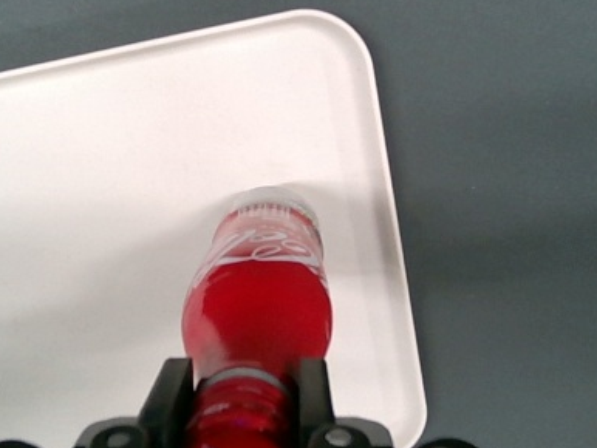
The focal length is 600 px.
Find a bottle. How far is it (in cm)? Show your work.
Pixel: (259, 311)
Opposite edges: (187, 353), (323, 355)
Apparent span = √((323 - 187)² + (355 - 353)²) = 136 px
Physical span ≈ 4.2 cm
Distance = focal length · physical span / apparent span = 600 · 4.2 / 136 = 18.5 cm
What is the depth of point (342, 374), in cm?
34.9
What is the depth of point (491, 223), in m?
0.329
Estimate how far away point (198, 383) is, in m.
0.154
